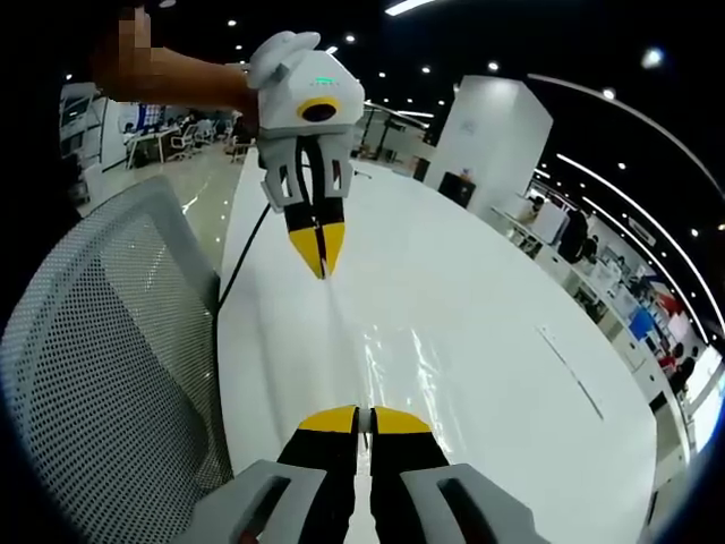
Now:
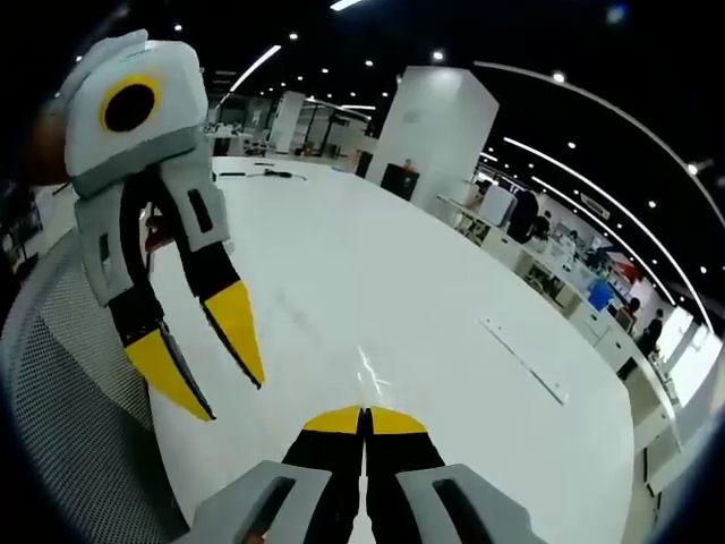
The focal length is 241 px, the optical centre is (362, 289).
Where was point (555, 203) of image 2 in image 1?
[604, 226]
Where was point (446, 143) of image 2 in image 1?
[503, 156]
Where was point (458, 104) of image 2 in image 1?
[513, 117]
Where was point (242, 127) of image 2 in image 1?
hidden
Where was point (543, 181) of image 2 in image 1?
[593, 203]
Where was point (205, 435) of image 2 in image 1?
[278, 407]
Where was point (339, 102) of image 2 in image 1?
[395, 107]
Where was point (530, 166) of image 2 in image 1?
[582, 185]
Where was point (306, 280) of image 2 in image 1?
[383, 269]
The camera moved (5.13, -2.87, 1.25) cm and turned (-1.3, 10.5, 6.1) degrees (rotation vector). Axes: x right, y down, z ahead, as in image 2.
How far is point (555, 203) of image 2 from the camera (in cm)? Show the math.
Match in image 1: (604, 226)
Lens distortion: too large to triangulate
Depth by eye ≈ 368.1 cm
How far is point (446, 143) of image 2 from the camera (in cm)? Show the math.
Match in image 1: (503, 156)
Lens distortion: too large to triangulate
Depth by eye ≈ 216.8 cm
